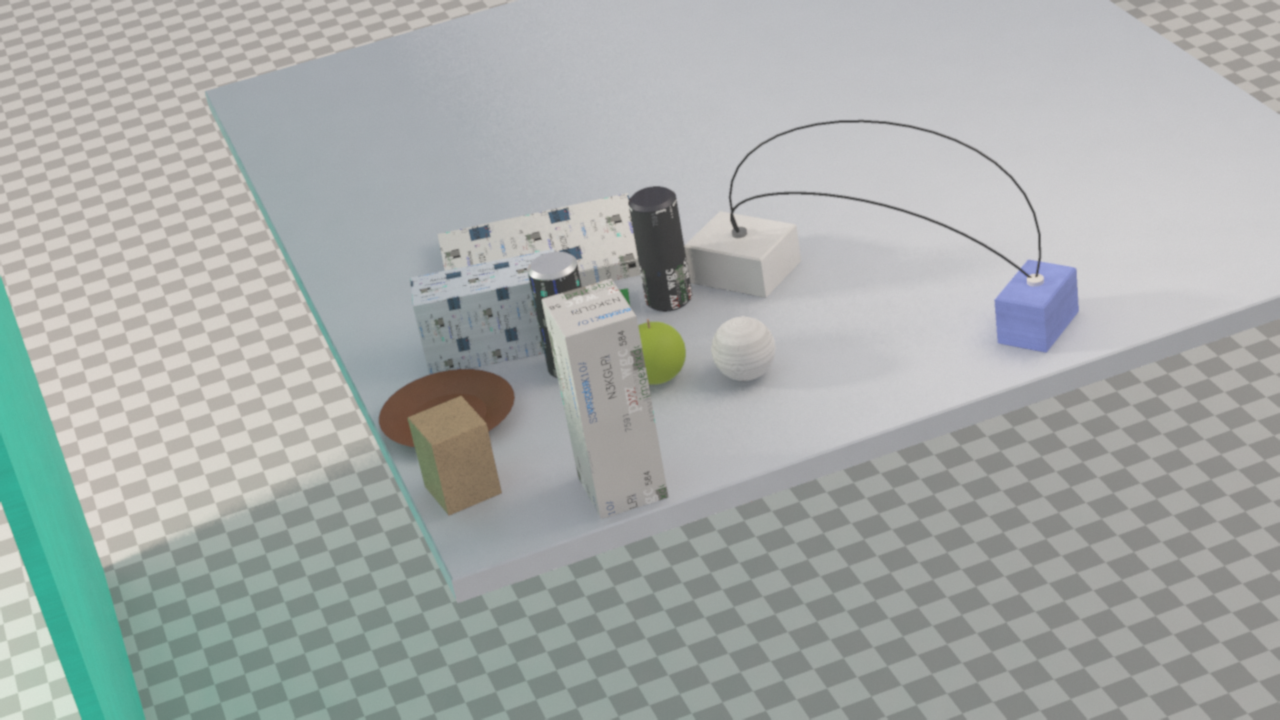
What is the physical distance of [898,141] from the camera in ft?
9.224

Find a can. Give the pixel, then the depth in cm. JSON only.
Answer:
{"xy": [660, 248], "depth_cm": 251.4}

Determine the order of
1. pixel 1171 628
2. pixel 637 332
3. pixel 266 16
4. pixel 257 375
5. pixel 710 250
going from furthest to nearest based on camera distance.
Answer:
pixel 266 16 → pixel 257 375 → pixel 1171 628 → pixel 710 250 → pixel 637 332

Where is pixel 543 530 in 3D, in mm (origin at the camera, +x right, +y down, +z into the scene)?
(-94, 166, 2257)

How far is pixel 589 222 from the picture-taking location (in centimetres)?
271.4

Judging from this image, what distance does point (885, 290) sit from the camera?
8.304 feet

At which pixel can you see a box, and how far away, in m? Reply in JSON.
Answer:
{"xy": [477, 314], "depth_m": 2.489}

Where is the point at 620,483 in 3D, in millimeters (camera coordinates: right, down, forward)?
(-19, 120, 2244)

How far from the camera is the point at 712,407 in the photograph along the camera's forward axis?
2.391 metres

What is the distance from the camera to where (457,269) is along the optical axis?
252.4cm

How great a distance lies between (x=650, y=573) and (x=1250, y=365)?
3.250 feet

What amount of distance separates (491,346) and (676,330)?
21.5cm

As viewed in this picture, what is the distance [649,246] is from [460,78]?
2.396 ft

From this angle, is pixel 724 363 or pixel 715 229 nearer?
pixel 724 363

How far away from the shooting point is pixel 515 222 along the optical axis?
2.741 metres

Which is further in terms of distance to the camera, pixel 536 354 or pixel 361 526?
pixel 361 526

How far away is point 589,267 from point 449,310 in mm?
212

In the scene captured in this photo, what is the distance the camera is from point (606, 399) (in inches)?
86.28

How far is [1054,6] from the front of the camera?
10.034 ft
